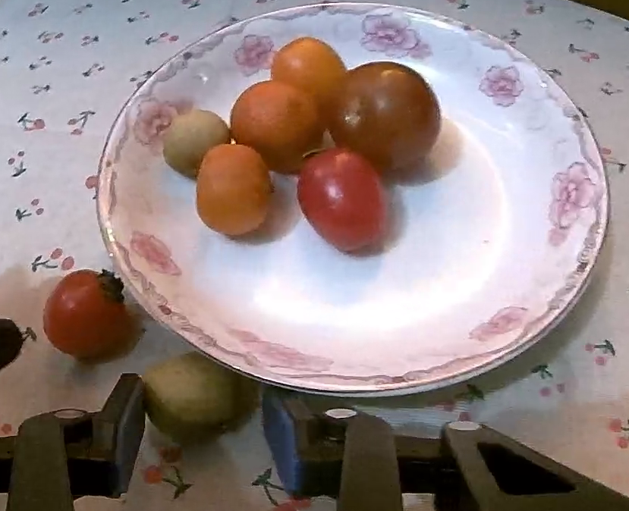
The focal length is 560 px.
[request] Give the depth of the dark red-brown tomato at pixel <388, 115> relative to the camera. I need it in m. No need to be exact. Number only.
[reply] 0.19
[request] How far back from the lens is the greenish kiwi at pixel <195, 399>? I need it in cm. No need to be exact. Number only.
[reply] 14
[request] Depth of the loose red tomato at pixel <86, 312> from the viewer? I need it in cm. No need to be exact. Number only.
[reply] 17
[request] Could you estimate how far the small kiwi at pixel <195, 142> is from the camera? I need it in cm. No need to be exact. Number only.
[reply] 20
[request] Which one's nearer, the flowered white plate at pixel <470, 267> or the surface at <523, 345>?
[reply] surface at <523, 345>
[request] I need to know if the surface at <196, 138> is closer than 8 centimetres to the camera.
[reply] no
